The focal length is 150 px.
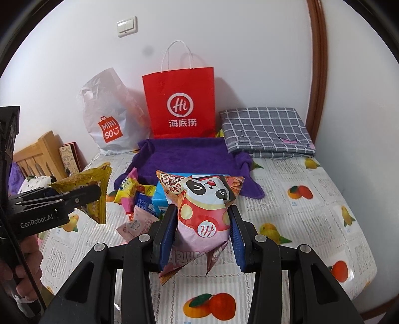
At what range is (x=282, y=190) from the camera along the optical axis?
1.177 ft

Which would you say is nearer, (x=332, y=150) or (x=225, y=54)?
(x=225, y=54)

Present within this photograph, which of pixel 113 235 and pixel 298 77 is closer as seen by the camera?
pixel 113 235

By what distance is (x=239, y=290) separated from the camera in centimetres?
19.0

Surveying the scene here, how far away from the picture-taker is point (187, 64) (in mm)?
458

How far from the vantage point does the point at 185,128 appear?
51.3 cm

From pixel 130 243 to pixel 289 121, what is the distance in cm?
64.1

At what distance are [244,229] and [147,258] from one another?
0.189 ft

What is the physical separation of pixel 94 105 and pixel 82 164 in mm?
564

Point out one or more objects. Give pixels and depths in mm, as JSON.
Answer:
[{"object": "pink panda-print packet", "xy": [205, 214], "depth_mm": 98}]

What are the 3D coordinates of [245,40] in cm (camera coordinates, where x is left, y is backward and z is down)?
(-15.0, -39.2, -46.3)

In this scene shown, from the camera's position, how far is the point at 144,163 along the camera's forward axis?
468 millimetres

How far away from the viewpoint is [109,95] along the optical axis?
38.2 centimetres

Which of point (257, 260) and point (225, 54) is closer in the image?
point (257, 260)

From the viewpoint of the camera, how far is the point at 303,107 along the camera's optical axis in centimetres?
54.3

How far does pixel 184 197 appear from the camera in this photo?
0.351 ft

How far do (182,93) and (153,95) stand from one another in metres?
0.094

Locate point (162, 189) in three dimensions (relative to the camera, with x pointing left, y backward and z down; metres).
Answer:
(0.083, -0.305, 0.041)
